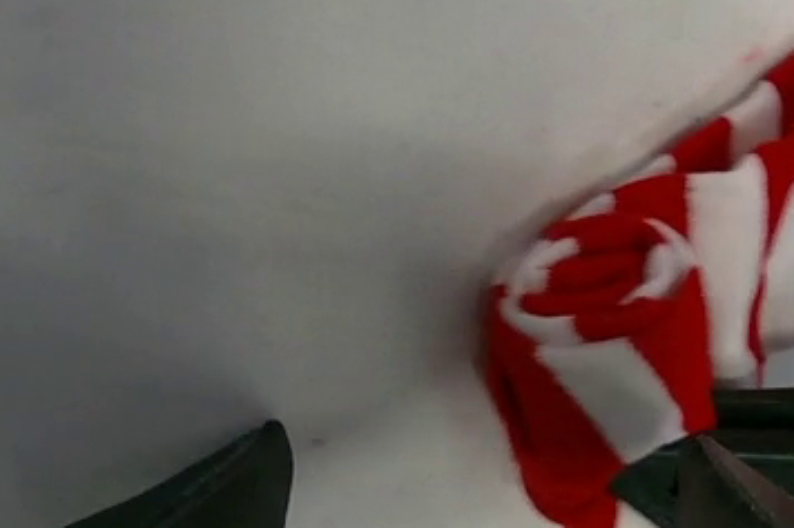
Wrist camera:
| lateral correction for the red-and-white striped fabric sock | Right 5.6 centimeters. |
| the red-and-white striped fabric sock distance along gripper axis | 5.5 centimeters. |
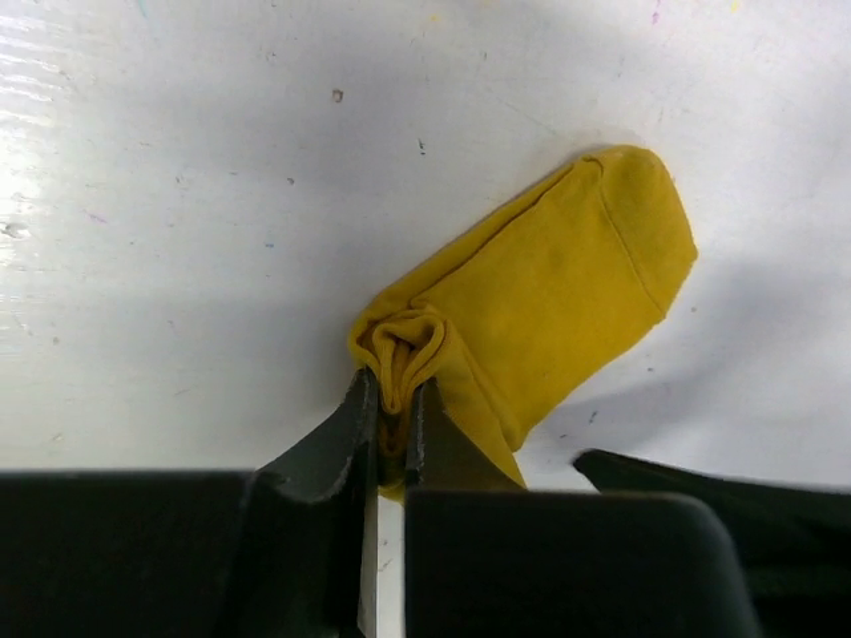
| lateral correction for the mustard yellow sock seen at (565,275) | Right 5.3 centimeters. |
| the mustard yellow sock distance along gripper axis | 4.2 centimeters. |
